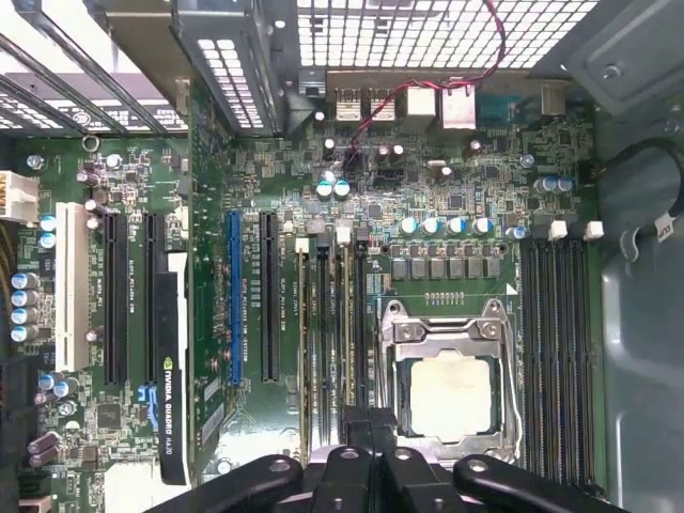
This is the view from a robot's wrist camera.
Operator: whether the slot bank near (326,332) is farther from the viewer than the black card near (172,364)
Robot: yes
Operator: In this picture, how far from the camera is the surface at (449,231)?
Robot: 234 millimeters
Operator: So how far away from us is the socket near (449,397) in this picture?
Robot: 226 millimeters
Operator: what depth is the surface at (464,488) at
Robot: 105 millimeters
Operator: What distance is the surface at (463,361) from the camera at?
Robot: 227 millimeters
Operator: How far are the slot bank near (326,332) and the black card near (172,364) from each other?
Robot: 89 millimeters
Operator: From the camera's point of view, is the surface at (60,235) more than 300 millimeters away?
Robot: no
